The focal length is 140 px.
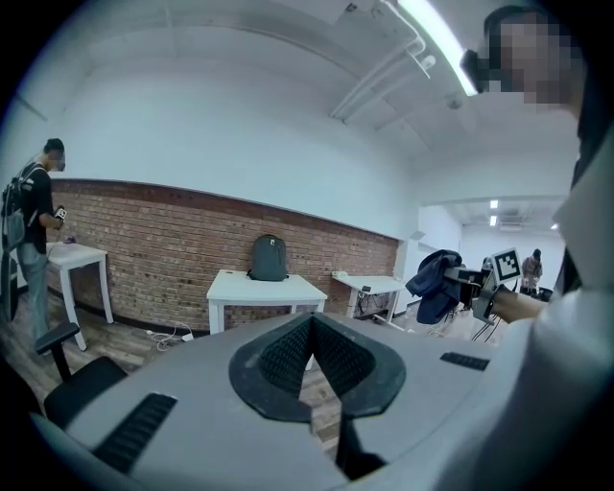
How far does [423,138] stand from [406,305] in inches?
119.56

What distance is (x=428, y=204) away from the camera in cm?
200.6

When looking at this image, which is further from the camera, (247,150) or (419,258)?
(419,258)

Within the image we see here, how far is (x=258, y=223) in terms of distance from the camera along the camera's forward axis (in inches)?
53.02

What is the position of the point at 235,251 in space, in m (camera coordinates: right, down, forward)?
(-0.683, 0.075, 1.267)

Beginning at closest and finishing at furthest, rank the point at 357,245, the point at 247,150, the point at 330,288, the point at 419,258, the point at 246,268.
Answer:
the point at 247,150 → the point at 246,268 → the point at 330,288 → the point at 357,245 → the point at 419,258

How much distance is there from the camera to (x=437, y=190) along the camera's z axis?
1.86 metres

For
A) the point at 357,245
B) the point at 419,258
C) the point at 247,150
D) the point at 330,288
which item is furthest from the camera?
the point at 419,258

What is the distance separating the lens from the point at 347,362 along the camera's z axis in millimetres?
69

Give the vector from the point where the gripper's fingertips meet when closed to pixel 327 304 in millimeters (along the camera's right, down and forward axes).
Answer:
(233, 722, 1645)

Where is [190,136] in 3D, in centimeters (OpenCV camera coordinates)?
(-100.2, -91.0, 85.0)

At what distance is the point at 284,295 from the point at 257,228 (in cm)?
73.0

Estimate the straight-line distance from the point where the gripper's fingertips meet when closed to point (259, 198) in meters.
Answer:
1.25

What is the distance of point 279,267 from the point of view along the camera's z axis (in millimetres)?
1196

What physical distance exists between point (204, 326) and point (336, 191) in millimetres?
1973

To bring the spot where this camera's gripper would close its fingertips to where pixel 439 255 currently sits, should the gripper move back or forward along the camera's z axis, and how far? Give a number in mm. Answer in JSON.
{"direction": "forward", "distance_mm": 190}

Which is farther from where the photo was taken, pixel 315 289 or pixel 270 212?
pixel 270 212

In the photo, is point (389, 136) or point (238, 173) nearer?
point (238, 173)

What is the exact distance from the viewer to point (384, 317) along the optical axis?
7.031ft

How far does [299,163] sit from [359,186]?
792 mm

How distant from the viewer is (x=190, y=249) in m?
1.08

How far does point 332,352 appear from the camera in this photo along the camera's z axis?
8.2 cm

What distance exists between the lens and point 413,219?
7.107ft

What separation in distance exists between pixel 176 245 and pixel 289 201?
1.11 m

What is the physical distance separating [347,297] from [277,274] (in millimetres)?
1174

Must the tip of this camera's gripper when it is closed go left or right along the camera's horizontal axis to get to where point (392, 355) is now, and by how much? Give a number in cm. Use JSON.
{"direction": "right", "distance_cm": 3.2}

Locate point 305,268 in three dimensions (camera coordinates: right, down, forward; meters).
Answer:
(-0.035, 0.270, 1.589)
